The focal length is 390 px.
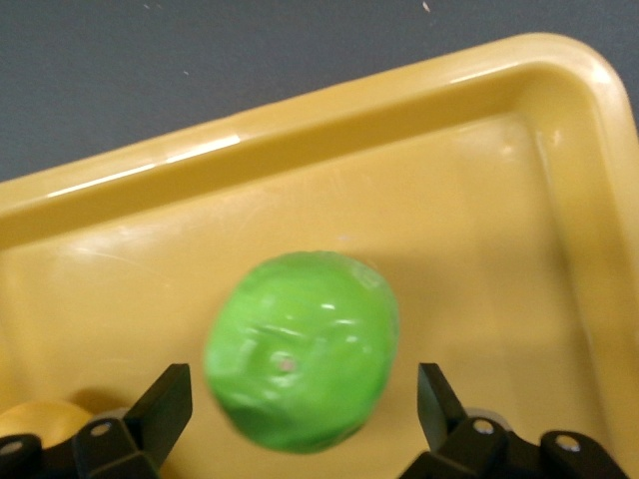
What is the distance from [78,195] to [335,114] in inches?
4.77

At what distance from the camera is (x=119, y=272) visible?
198 millimetres

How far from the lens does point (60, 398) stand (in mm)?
201

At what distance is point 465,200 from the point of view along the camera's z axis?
0.19 m

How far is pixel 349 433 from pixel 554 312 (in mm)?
120

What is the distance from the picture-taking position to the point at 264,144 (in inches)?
6.69

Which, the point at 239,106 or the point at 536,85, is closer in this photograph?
the point at 536,85

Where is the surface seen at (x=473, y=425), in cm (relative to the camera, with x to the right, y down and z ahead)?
(4.1, 5.1, 10.5)

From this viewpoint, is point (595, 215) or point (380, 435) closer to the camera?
point (595, 215)

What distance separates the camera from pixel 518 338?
186 millimetres

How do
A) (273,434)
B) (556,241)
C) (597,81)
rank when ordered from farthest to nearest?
(556,241) > (597,81) > (273,434)

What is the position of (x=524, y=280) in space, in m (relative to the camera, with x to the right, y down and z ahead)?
(0.098, 0.019, 0.185)

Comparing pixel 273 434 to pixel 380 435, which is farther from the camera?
pixel 380 435

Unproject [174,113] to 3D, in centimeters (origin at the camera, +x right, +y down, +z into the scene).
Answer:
(-7.5, -6.5, 19.6)

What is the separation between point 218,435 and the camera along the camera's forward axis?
0.20 meters

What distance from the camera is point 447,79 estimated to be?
163 mm

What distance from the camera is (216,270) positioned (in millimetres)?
195

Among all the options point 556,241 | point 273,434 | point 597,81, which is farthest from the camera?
point 556,241

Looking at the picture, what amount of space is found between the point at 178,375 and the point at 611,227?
0.603 ft

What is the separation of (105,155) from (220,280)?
7.7 centimetres

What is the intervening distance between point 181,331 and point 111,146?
4.03 inches

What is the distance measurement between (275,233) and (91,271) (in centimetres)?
9.8

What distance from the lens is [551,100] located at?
170mm
